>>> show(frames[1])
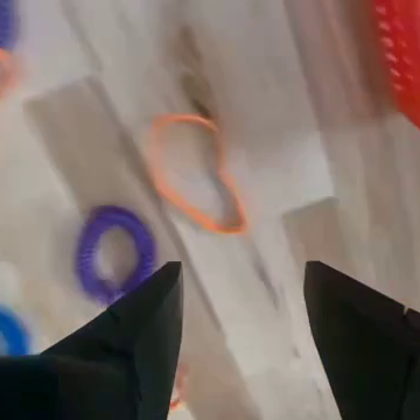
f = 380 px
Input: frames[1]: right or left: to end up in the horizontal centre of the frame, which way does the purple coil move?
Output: right
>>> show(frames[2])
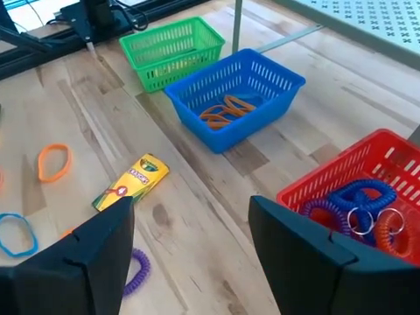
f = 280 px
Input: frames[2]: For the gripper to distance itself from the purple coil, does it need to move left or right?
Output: right
